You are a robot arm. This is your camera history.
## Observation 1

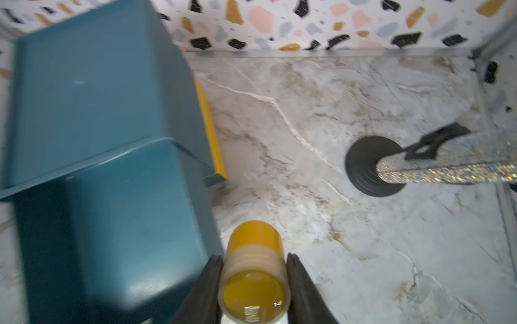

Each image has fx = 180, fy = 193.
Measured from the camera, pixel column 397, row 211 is 33.3 cm away.
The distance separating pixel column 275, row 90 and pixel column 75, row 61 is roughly 34.1 cm.
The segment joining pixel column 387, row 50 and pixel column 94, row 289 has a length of 66.8 cm.
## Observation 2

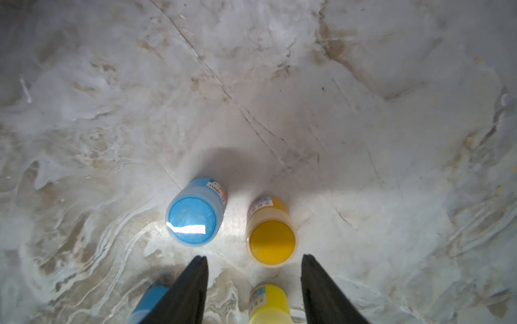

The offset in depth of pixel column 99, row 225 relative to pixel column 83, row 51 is 2.3 cm.
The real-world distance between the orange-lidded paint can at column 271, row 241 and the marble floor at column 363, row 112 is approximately 10.8 cm.
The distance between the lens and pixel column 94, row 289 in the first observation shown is 22.4 cm.
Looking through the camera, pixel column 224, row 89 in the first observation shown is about 44.6 cm away.
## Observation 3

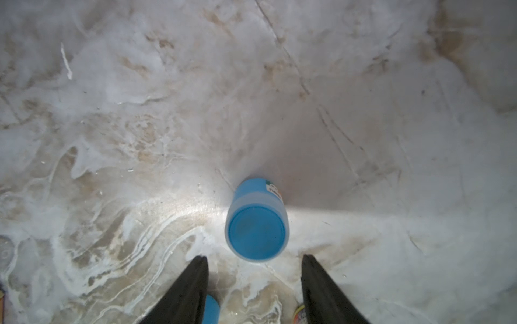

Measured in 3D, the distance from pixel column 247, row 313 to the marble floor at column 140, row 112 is 16.2 cm.
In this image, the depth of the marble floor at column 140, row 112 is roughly 11.2 cm.
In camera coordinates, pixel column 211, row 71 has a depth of 10.5 cm.
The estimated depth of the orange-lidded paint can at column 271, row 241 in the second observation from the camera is 11.5 cm.
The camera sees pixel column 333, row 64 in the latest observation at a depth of 10.3 cm.
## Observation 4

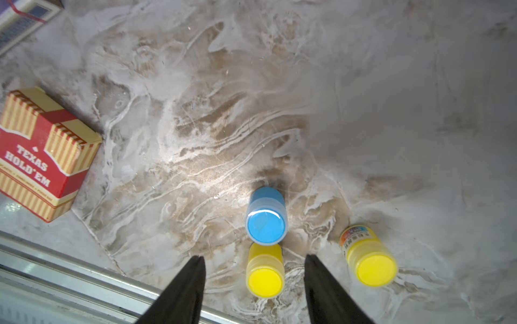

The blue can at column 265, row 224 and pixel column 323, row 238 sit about 7.5 cm from each other.
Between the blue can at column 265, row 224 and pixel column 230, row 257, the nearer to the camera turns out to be the blue can at column 265, row 224.
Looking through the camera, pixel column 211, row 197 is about 17.4 cm away.
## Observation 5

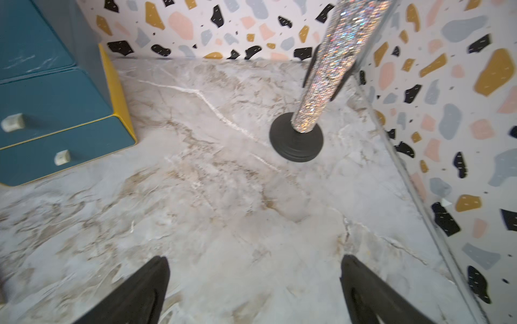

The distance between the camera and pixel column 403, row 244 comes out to 29.8 cm.
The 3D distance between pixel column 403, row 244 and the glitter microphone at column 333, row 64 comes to 29.7 cm.
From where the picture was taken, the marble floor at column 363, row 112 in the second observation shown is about 13.3 cm away.
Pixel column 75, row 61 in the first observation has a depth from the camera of 20.6 cm.
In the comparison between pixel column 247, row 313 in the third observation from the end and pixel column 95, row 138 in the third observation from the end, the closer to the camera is pixel column 95, row 138 in the third observation from the end.
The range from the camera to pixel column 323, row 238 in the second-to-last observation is 17.8 cm.
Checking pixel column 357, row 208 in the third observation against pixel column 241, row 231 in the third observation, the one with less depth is pixel column 241, row 231 in the third observation.
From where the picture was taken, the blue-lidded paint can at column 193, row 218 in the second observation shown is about 11.0 cm away.
